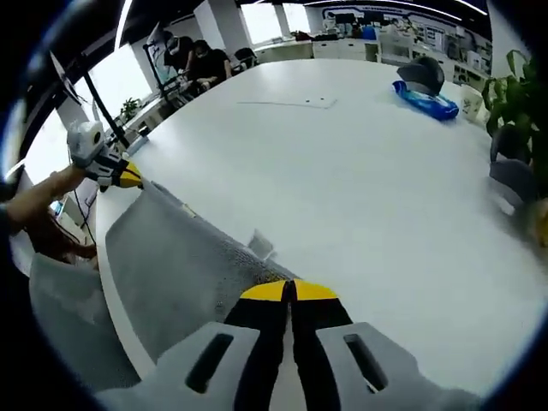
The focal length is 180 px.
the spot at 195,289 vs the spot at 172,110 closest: The spot at 195,289
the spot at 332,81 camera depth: 43 centimeters
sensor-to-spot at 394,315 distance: 11 centimeters
